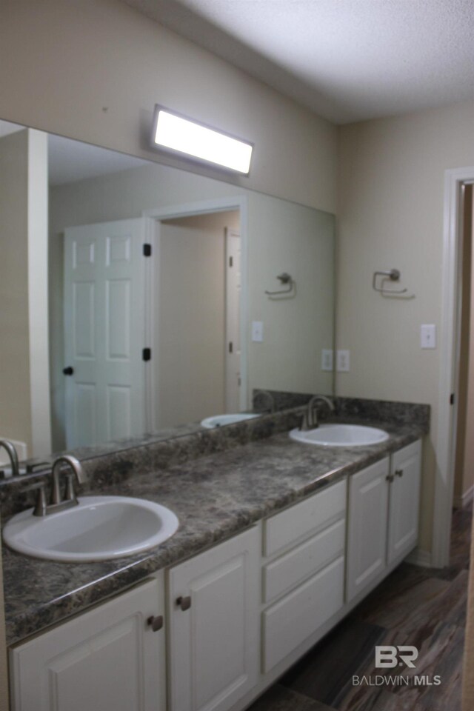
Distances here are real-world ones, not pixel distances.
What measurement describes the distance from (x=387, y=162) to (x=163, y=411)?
179 cm

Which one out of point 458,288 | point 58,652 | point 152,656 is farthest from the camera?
point 458,288

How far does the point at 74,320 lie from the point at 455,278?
188cm

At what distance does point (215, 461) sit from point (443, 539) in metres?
1.45

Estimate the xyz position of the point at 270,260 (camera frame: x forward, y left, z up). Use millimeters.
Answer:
(2652, -160, 452)

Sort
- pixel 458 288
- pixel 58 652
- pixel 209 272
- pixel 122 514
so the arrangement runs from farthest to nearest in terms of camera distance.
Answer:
pixel 458 288
pixel 209 272
pixel 122 514
pixel 58 652

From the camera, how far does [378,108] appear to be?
2.72 metres

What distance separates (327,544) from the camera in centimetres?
206

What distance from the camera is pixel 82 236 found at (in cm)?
177

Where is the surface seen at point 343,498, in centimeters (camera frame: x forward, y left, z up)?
(214, -41, -55)

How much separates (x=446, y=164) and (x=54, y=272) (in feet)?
6.56

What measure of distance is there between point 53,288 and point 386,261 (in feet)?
6.10

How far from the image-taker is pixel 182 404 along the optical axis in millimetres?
2191

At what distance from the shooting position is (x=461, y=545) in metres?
3.20

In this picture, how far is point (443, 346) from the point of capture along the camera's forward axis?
2.77 meters

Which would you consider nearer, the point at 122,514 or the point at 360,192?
the point at 122,514

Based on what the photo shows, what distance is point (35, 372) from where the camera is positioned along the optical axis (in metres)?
1.62

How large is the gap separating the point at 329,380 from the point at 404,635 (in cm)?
132

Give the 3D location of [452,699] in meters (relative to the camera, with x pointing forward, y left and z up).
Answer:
(1.92, -0.74, -1.18)

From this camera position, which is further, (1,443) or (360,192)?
(360,192)

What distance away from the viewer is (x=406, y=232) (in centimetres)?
286

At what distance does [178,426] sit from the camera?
7.07 feet

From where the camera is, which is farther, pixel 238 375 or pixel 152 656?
pixel 238 375
